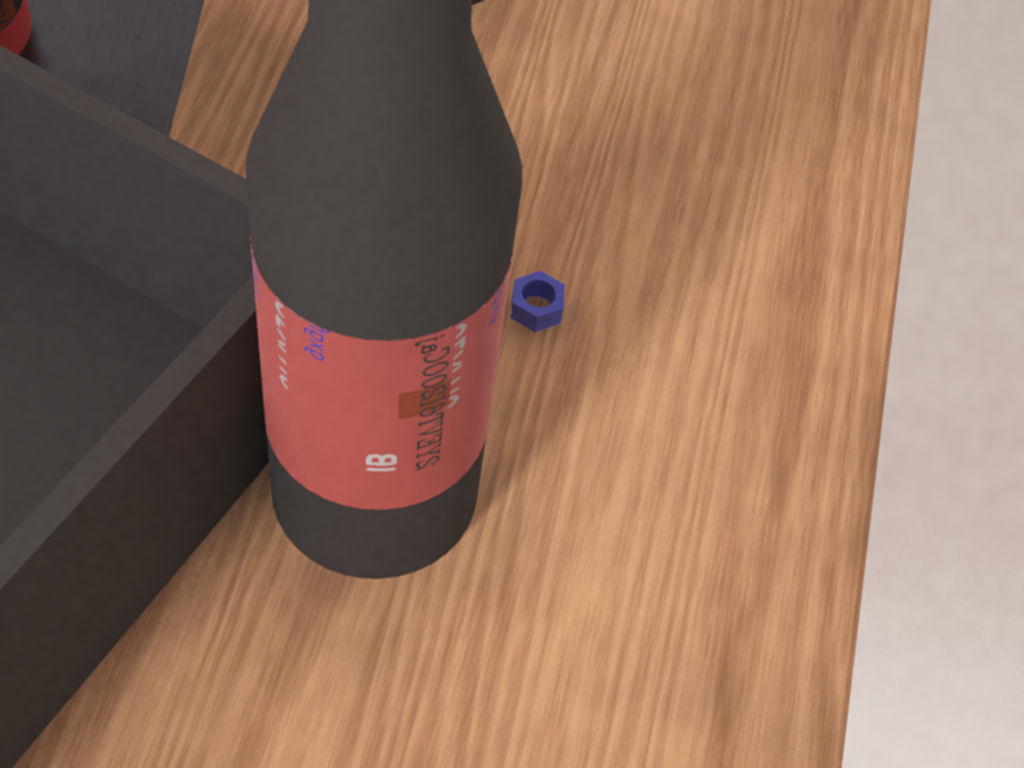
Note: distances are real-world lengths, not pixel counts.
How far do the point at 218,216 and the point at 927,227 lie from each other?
1.23 metres

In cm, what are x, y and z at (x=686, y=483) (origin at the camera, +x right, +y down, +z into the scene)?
(5.2, 3.0, 45.5)

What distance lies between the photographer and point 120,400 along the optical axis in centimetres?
45.0

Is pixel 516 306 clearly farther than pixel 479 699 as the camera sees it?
Yes

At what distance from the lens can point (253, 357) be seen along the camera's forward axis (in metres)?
0.40

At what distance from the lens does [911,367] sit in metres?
1.43

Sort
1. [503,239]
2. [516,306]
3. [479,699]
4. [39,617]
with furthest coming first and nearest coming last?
[516,306], [479,699], [39,617], [503,239]

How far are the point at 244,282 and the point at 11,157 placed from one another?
0.09m

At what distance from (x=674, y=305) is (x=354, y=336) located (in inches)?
7.18

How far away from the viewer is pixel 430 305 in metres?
0.33

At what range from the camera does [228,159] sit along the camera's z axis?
20.06 inches

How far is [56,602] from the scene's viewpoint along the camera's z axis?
1.195 ft

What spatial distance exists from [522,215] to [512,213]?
182mm

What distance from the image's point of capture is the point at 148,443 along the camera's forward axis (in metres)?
0.37

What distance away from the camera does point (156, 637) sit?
0.41m

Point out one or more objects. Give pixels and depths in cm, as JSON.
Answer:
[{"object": "nut", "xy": [539, 289], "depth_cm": 48.6}]

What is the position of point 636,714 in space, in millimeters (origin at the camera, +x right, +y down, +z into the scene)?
(34, 89, 412)

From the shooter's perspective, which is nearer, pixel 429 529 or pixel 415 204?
pixel 415 204
